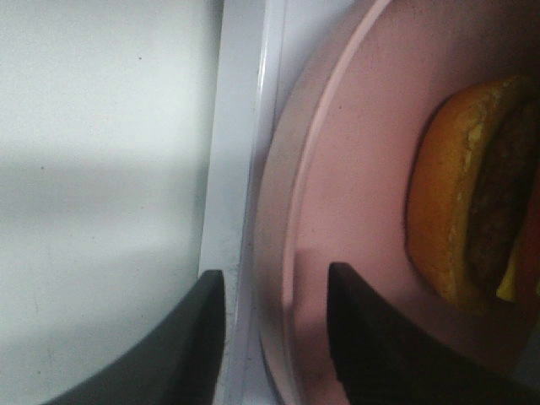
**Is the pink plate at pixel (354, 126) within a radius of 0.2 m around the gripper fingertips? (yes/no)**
yes

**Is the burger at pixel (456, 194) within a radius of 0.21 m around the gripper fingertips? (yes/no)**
yes

